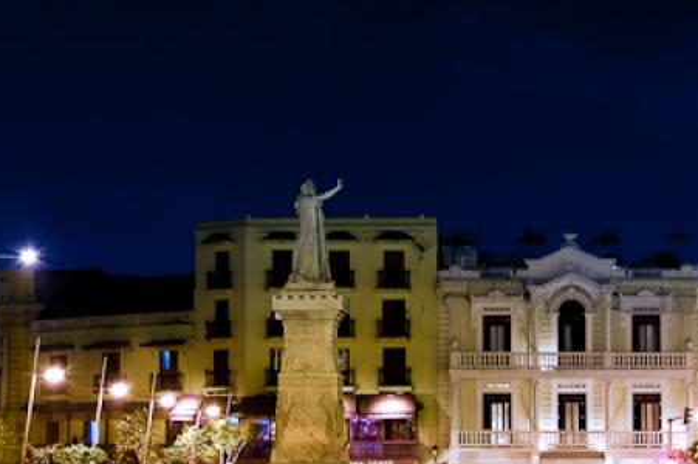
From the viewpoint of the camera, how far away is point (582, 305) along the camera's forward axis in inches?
3128

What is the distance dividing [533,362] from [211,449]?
21.7 metres

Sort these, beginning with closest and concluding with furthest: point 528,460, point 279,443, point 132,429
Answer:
point 279,443 → point 132,429 → point 528,460

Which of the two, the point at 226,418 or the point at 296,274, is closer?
the point at 296,274

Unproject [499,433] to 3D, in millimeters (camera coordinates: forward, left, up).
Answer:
(77720, -6505, -8753)

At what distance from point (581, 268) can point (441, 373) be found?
7.75m

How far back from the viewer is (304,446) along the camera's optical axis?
3574cm

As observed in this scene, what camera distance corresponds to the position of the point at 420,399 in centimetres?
7941

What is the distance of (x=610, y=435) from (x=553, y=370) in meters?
3.78

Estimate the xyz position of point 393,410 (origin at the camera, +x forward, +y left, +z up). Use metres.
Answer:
(78.58, -1.97, -7.83)

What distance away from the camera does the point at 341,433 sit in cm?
3600

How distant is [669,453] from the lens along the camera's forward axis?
7669 cm

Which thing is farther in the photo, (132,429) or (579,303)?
(579,303)

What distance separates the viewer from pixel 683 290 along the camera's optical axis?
3113 inches

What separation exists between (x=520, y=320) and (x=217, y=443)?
22.1 meters

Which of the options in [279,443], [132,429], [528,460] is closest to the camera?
[279,443]

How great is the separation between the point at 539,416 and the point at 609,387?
3.31 meters

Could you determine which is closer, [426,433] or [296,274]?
[296,274]

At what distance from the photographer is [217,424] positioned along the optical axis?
6231cm

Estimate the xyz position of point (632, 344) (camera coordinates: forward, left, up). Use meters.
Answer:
(79.20, -12.49, -4.95)

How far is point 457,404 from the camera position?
78978mm

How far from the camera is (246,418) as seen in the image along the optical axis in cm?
7754

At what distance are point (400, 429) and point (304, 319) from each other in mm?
42928
